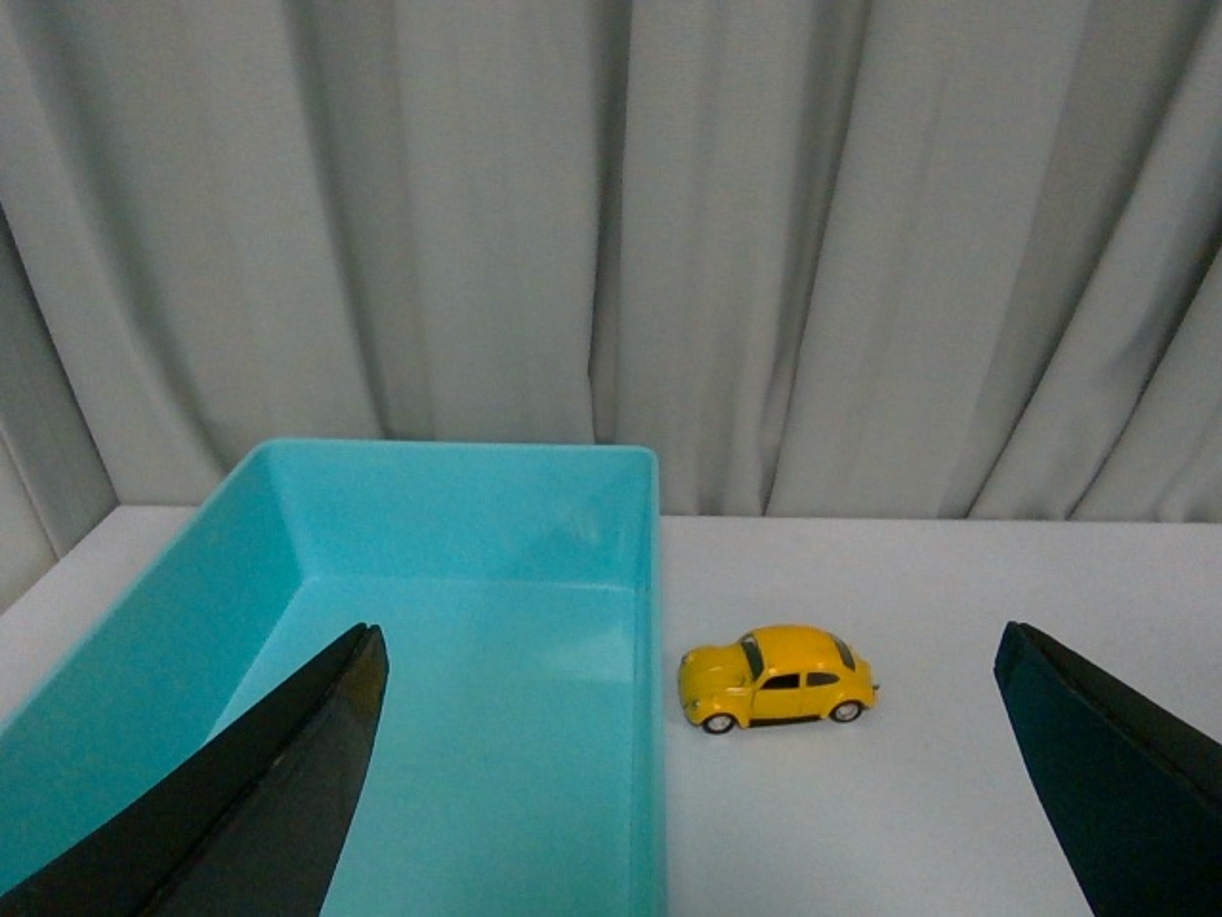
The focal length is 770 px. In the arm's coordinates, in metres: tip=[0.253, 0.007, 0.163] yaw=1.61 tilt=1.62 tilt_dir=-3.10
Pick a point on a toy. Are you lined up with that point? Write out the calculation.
Toy: at (791, 673)
Where the gripper would land if lowered vertically: below the image
Gap right in the image ≈ 0.087 m
Gap up in the image ≈ 0.215 m
Image right, in the arm's axes = (cos(yaw), sin(yaw)) = (cos(1.61), sin(1.61)) = (-0.039, 0.999)
Image up, in the arm's axes = (-sin(yaw), cos(yaw)) = (-0.999, -0.039)
Move = gap right * image right + gap up * image up = 0.087 * (-0.039, 0.999) + 0.215 * (-0.999, -0.039) = (-0.218, 0.079) m
Goal = tip + move = (0.253, 0.007) + (-0.218, 0.079) = (0.035, 0.086) m
Length of the move = sqrt((-0.218)^2 + 0.079^2) = 0.232 m
Lined up (within 0.02 m)? 0.232 >= 0.02, so no
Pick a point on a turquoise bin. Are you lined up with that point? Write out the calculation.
Turquoise bin: at (503, 562)
Where the gripper would land if lowered vertically: below the image
Gap right in the image ≈ -0.073 m
Gap up in the image ≈ 0.330 m
Image right, in the arm's axes = (cos(yaw), sin(yaw)) = (cos(1.61), sin(1.61)) = (-0.039, 0.999)
Image up, in the arm's axes = (-sin(yaw), cos(yaw)) = (-0.999, -0.039)
Move = gap right * image right + gap up * image up = -0.073 * (-0.039, 0.999) + 0.330 * (-0.999, -0.039) = (-0.327, -0.086) m
Goal = tip + move = (0.253, 0.007) + (-0.327, -0.086) = (-0.074, -0.079) m
Length of the move = sqrt((-0.327)^2 + (-0.086)^2) = 0.338 m
Lined up (within 0.02 m)? 0.338 >= 0.02, so no
